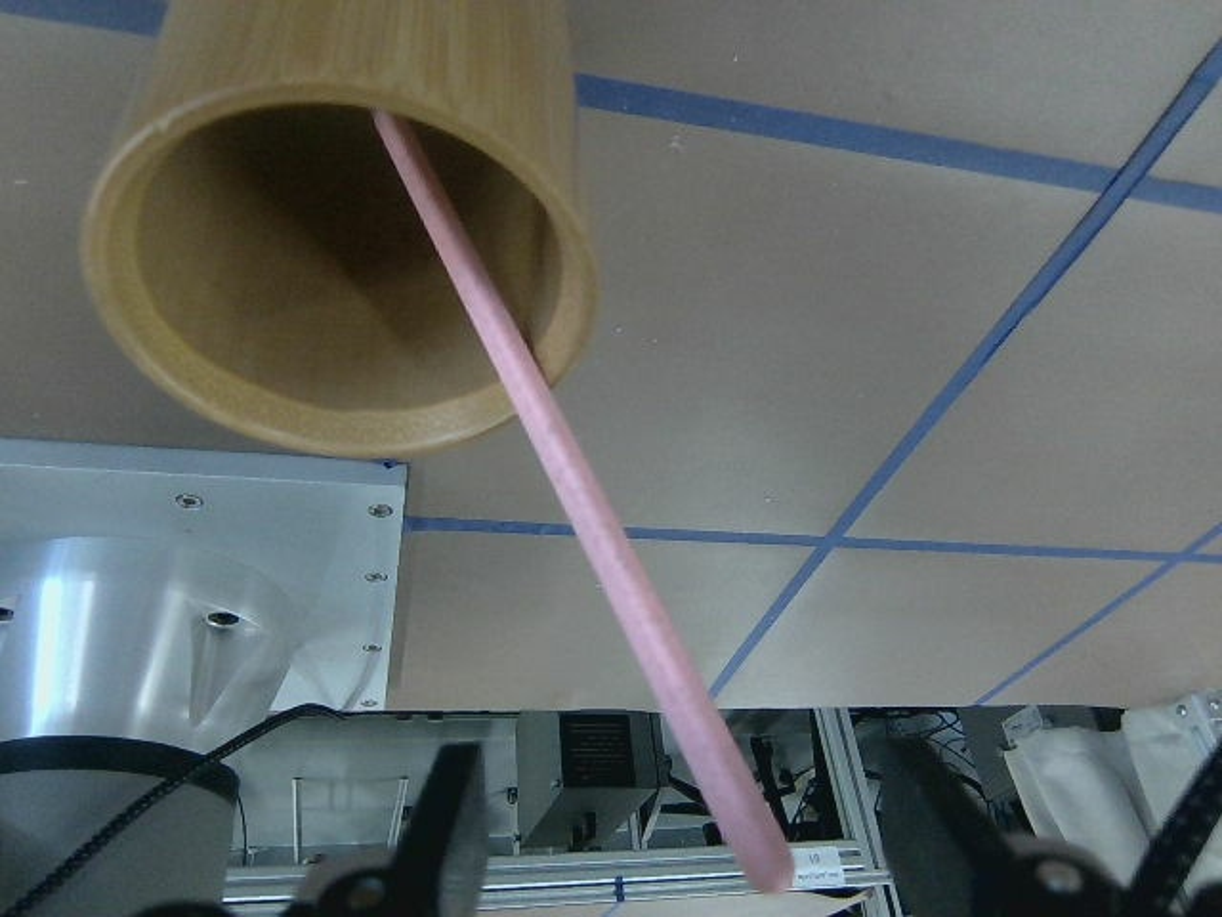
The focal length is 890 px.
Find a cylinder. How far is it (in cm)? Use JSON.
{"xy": [264, 272], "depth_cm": 18.2}
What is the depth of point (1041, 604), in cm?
58.1
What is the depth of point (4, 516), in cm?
37.7
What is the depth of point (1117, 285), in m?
0.346
